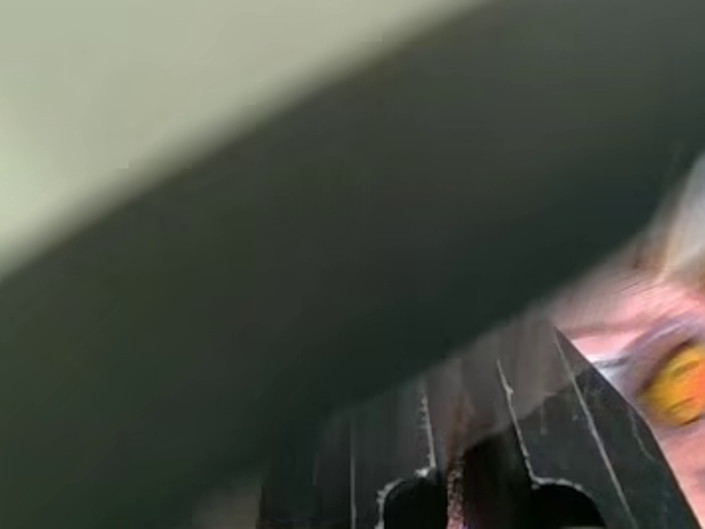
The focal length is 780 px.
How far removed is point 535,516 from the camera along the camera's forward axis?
0.219ft

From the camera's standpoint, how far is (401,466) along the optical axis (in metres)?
0.067

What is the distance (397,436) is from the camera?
2.76 inches

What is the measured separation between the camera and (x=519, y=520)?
0.219 ft

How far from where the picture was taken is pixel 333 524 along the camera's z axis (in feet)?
0.209

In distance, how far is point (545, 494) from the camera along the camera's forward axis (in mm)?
66
